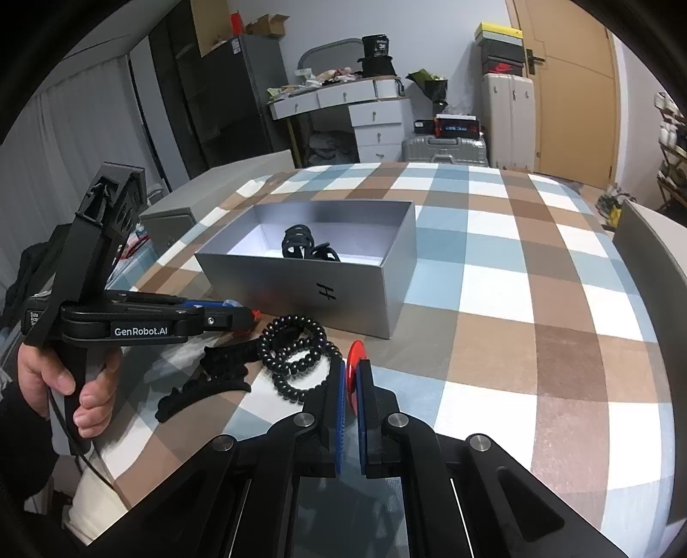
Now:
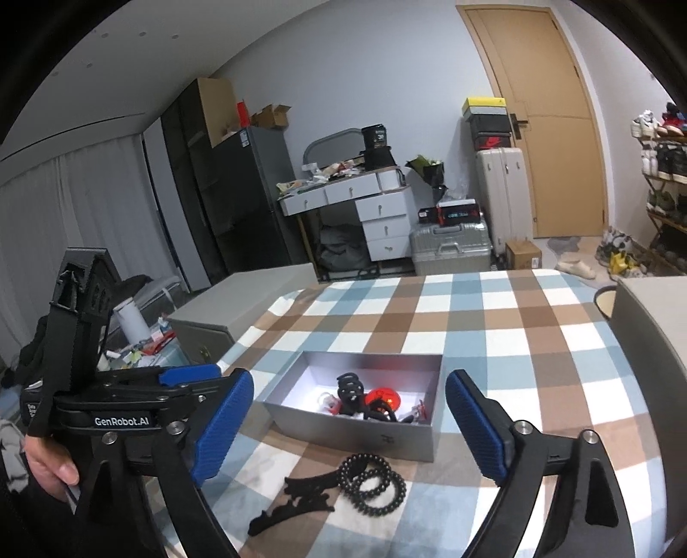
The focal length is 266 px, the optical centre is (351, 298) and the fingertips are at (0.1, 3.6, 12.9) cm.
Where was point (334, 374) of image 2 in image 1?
[285, 228]
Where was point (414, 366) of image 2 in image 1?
[377, 219]
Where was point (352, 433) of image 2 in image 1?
[284, 284]
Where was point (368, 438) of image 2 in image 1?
[303, 292]
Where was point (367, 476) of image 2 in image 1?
[296, 348]
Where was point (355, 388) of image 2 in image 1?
[303, 239]
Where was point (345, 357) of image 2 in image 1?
[300, 208]
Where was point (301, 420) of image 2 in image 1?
[231, 269]
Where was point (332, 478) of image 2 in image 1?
[255, 347]
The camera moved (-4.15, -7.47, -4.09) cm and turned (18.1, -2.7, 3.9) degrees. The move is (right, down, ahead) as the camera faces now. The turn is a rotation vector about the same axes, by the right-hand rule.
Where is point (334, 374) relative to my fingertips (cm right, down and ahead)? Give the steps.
Match in image 1: (285, 228)
Lens distortion: too large to triangulate
Depth by eye ≈ 33.5 cm
Right of the camera ≈ -2.2 cm
Down from the camera ≈ 9.8 cm
Offset = (right, down, depth) − fingertips = (-2.2, 9.8, 33.5) − (0.1, 3.6, 12.9) = (-2.3, 6.2, 20.6) cm
Between the fingers? no
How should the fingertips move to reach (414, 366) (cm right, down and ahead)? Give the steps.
Match in image 1: (377, 219)
Lens distortion: too large to triangulate
Depth by eye ≈ 28.2 cm
Right of the camera ≈ 7.1 cm
Down from the camera ≈ 7.6 cm
Offset = (right, down, depth) − fingertips = (7.1, 7.6, 28.2) − (0.1, 3.6, 12.9) = (7.0, 4.0, 15.3) cm
Between the fingers? no
